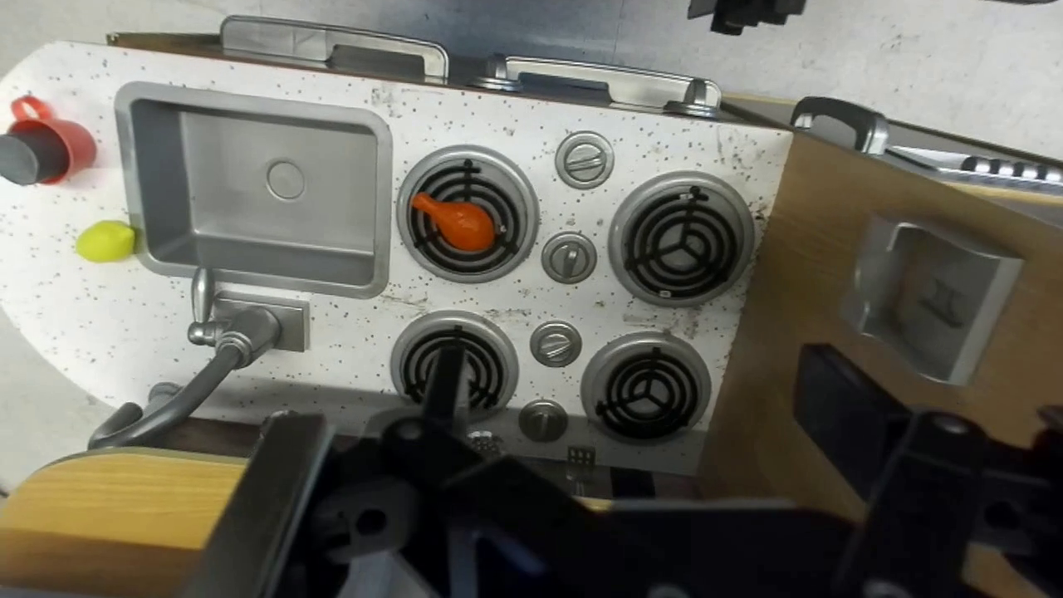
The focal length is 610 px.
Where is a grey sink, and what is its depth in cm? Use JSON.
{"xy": [240, 178], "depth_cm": 63.9}
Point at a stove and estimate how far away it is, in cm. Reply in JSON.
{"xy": [573, 199], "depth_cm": 56.4}
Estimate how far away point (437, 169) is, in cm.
55.0
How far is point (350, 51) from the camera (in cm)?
62.2
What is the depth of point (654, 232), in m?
0.569
